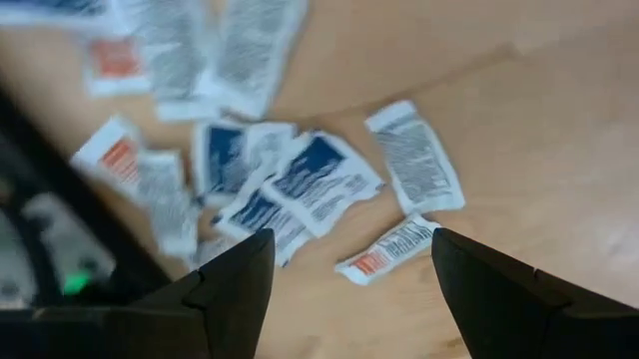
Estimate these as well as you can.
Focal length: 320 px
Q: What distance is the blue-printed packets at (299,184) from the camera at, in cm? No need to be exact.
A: 16 cm.
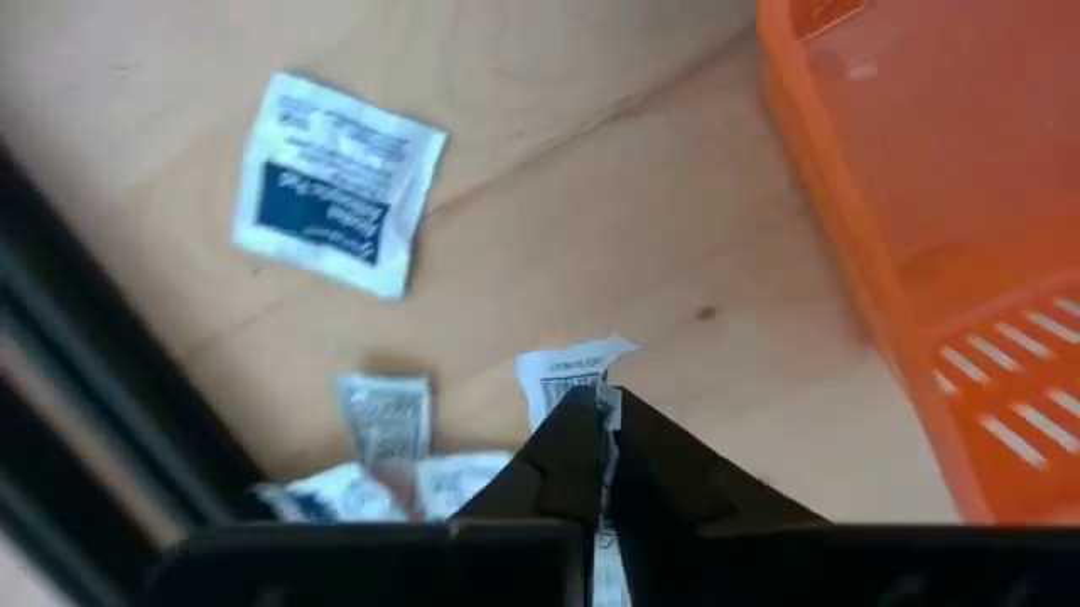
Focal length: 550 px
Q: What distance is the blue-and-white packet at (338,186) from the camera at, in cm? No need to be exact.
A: 14 cm.
